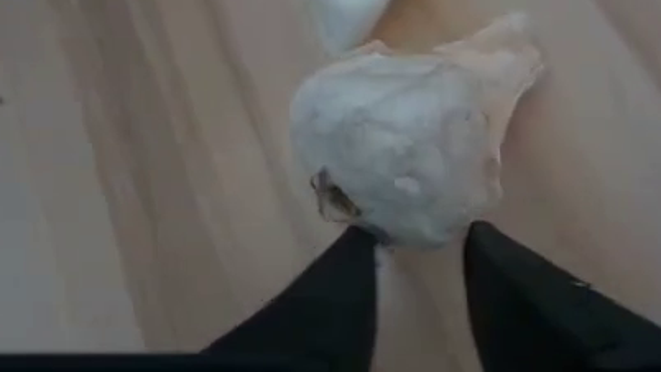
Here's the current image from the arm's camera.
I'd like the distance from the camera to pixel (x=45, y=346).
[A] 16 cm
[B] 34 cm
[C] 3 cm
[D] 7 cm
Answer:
[A]
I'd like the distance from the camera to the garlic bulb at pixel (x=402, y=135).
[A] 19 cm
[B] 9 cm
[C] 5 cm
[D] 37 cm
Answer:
[B]
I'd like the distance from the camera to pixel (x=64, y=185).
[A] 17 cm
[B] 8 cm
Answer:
[A]
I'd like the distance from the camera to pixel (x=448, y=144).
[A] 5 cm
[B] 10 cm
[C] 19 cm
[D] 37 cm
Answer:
[B]
